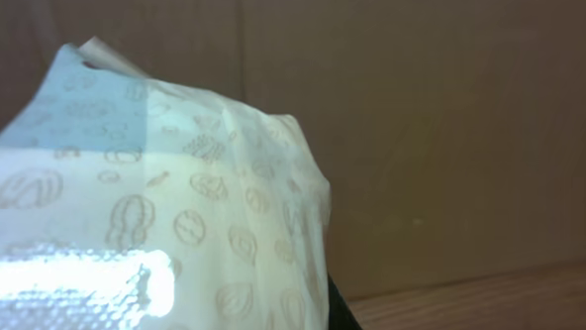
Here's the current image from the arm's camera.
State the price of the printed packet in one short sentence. I can't tell its price from the photo.
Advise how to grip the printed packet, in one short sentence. Grip it gently, since the thin, flexible wrapping could tear or crush what's inside.
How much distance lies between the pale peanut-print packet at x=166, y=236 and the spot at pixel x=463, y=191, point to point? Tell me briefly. Roughly 15.4 inches in a straight line.
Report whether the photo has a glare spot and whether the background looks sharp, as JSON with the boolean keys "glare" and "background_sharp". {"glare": true, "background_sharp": false}
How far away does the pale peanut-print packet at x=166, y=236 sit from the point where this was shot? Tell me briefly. About 2.4 inches from the camera.
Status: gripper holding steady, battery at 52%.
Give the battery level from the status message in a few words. 52%
